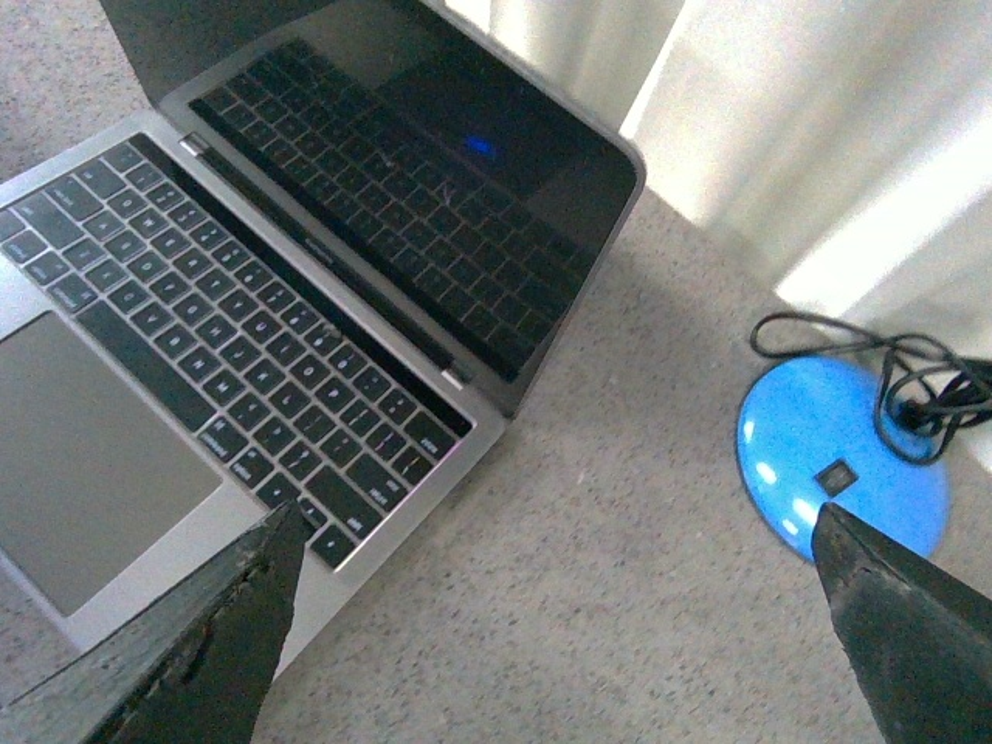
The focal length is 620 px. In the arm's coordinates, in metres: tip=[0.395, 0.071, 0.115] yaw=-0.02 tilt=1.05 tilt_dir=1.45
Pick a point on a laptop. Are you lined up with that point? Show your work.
Laptop: at (298, 285)
Going straight down, the gripper lands at: (430, 655)
Gap right in the image ≈ -0.091 m
Gap up in the image ≈ 0.193 m
Image right, in the arm's axes = (cos(yaw), sin(yaw)) = (cos(-0.02), sin(-0.02)) = (1.000, -0.020)
Image up, in the arm's axes = (-sin(yaw), cos(yaw)) = (0.020, 1.000)
Move = gap right × image right + gap up × image up = -0.091 × (1.000, -0.020) + 0.193 × (0.020, 1.000) = (-0.087, 0.195) m
Goal = tip + move = (0.395, 0.071) + (-0.087, 0.195) = (0.308, 0.266) m
Length of the move = √((-0.087)² + 0.195²) = 0.214 m
Lined up (within 0.02 m)? 0.214 ≥ 0.02, so no
